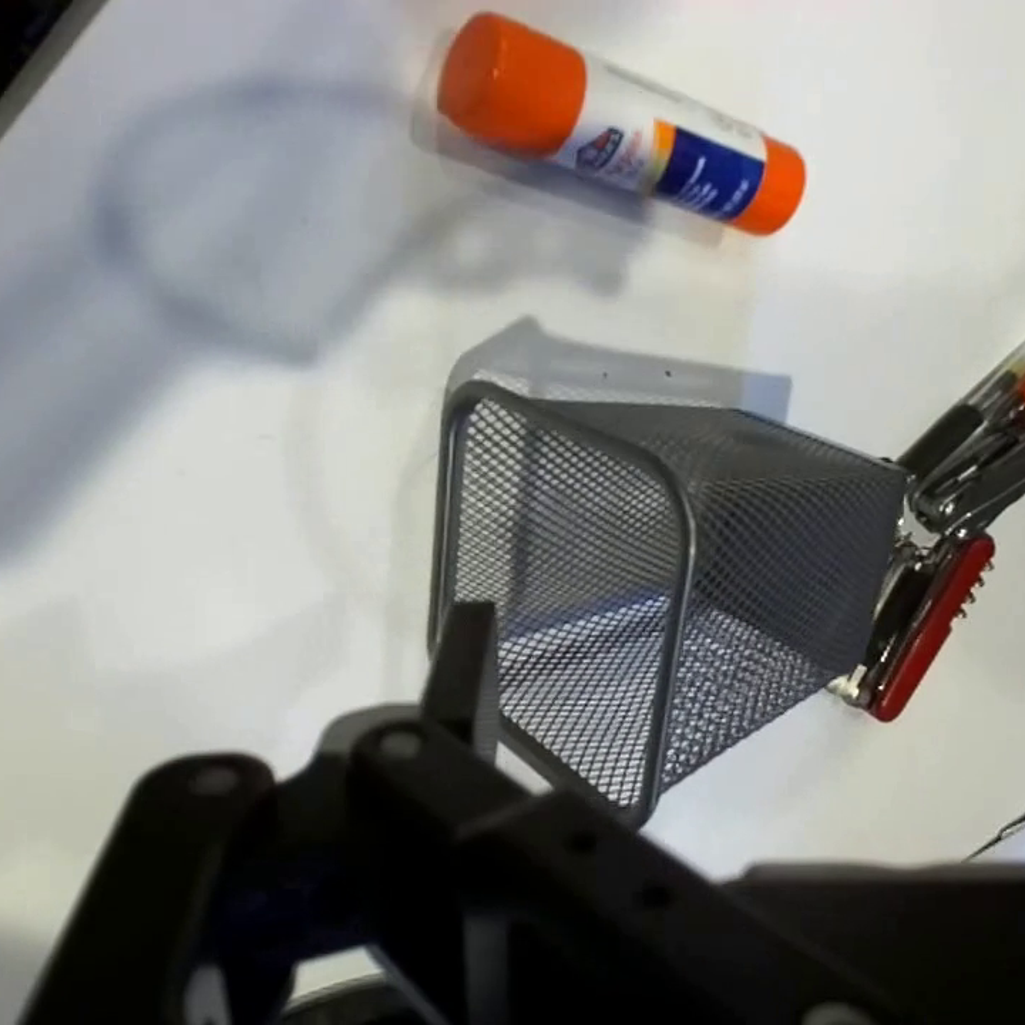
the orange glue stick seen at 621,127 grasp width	0.027 metres
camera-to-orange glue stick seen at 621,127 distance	0.262 metres
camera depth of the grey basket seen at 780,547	0.267 metres
